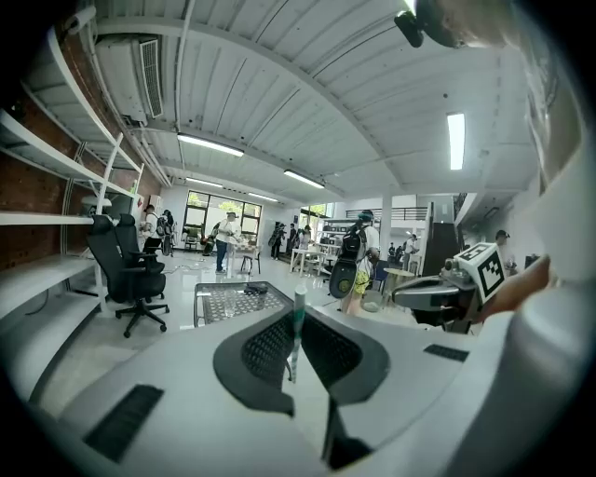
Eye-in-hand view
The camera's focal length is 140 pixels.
- Please tell me the depth of point column 264, row 223 as seen from the camera. Use m. Answer in JSON.
- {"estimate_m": 5.44}
- Estimate how far from the lens point column 254, row 171 is. Use m. Answer in JSON.
- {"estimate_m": 3.78}
- Estimate the distance between the camera and the table at column 219, row 299. Use m. Answer in JSON.
- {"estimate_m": 0.81}
- Which lies at a shorter distance from the camera: point column 234, row 147 or point column 418, row 257? Answer in JSON.
- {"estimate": "point column 234, row 147"}
- What's the distance from my viewpoint to point column 307, row 284? Use m. Answer in JSON.
- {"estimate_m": 3.31}
- Does point column 182, row 263 fall at a range of less than 2 m from the camera? Answer in JSON.
- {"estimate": false}
